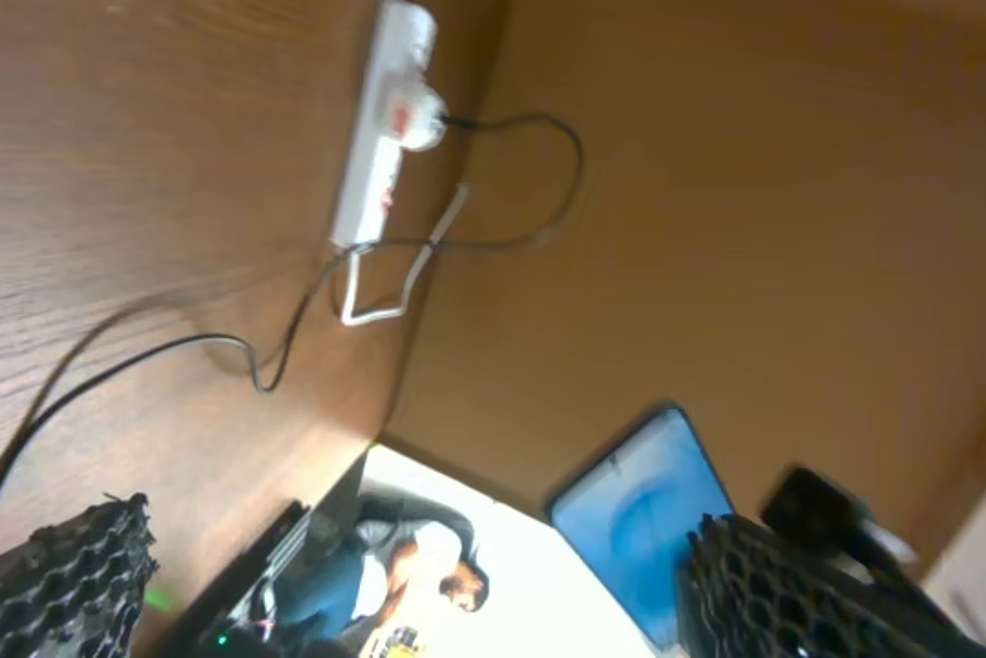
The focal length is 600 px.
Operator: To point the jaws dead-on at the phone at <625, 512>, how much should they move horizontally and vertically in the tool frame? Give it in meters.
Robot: right: 0.089m, down: 0.123m
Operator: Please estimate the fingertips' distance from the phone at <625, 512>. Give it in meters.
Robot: 0.205m
